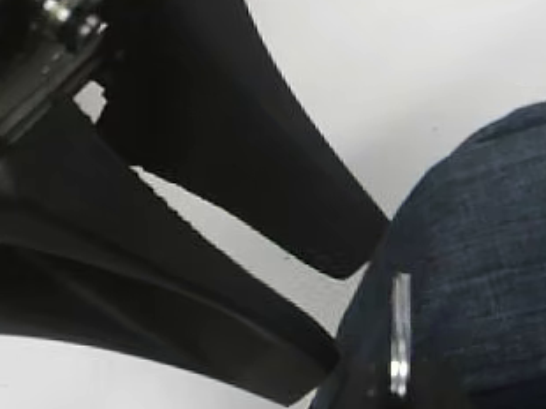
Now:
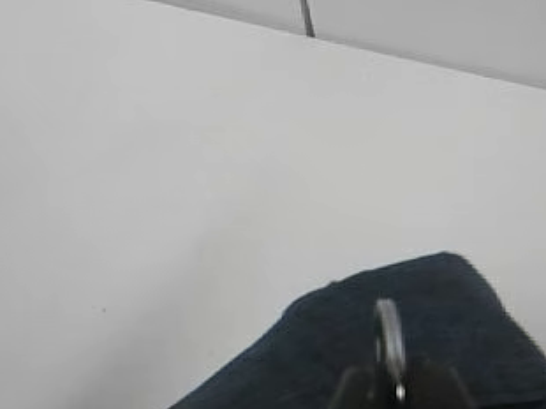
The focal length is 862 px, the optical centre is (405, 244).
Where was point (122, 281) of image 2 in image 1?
[464, 101]
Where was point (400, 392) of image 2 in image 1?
on the gripper
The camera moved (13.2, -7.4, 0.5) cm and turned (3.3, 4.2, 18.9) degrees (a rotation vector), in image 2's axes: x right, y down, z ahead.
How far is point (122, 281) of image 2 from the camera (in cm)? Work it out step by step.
Match in image 1: (464, 101)
Lens distortion: small
With the camera's turn undone = (464, 101) rotated by (-3.3, -4.2, -18.9) degrees = (361, 150)
Shift in x = 361 - 122 = 239 px
Pixels from centre = 361 - 405 = -44 px
Depth = (focal length * move right - pixels from centre * move ahead) / shift = (862 * 13.2 - (-44) * 0.5) / 239 = (11378.4 - (-22)) / 239 = 11400.4 / 239 = 47.7 cm
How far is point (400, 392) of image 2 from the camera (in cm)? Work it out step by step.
Match in image 1: it moves with the camera, so can't triangulate
Estimated depth: about 10.7 cm
